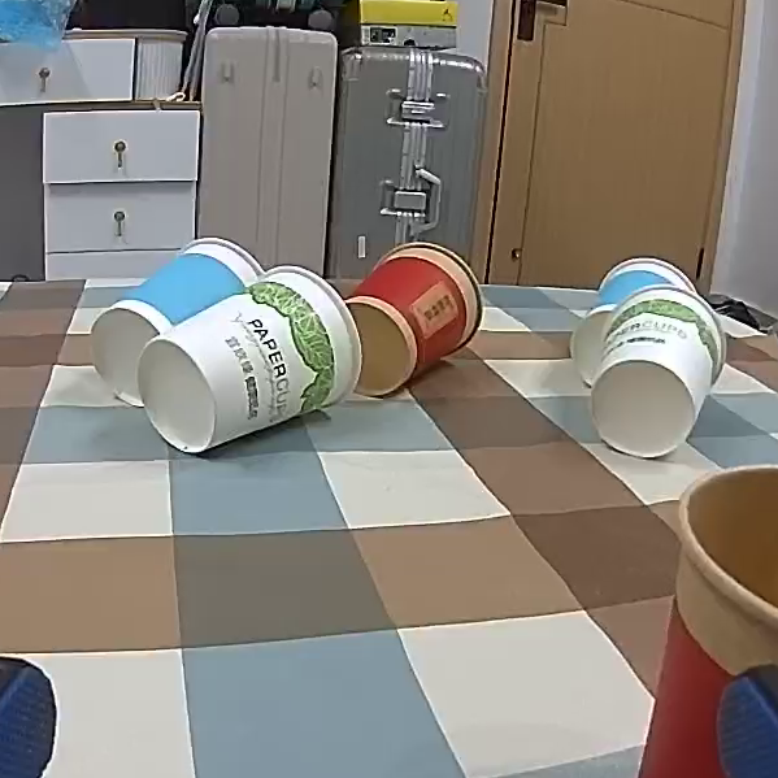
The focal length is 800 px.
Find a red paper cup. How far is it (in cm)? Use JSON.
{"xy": [416, 308], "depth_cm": 42.6}
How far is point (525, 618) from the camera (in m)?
0.259
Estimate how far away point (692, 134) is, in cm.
255.4
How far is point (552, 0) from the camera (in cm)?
223.8
